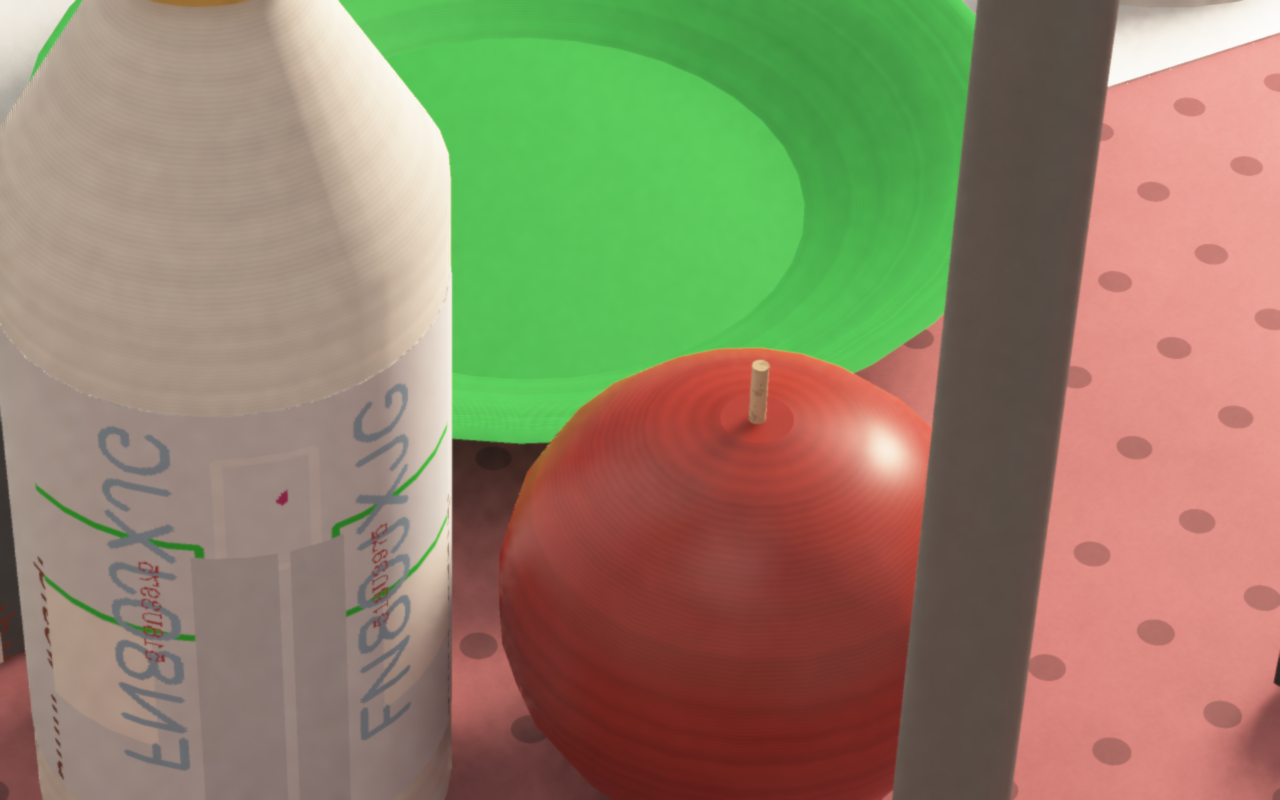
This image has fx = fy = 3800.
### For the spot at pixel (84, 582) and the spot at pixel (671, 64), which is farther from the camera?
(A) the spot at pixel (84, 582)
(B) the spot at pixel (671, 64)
(B) the spot at pixel (671, 64)

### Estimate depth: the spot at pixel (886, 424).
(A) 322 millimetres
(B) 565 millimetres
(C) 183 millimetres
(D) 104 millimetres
(B) 565 millimetres

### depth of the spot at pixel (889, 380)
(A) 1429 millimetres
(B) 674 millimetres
(B) 674 millimetres

